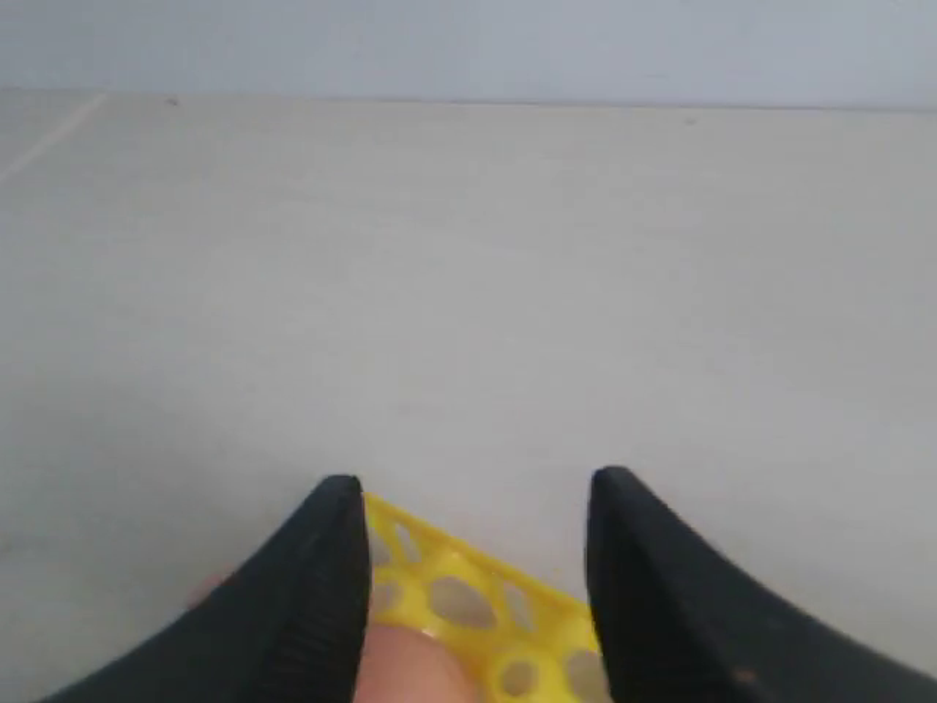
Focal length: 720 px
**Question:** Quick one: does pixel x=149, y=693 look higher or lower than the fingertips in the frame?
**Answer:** Lower.

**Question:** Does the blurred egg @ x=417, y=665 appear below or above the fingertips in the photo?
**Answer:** Below.

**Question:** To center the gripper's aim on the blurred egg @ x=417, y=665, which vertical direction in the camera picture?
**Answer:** Down.

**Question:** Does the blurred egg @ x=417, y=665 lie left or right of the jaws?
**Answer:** Left.

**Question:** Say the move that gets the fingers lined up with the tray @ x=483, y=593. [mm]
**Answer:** 5 mm to the right / 82 mm down.

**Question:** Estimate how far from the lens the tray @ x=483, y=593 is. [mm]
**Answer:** 223 mm.

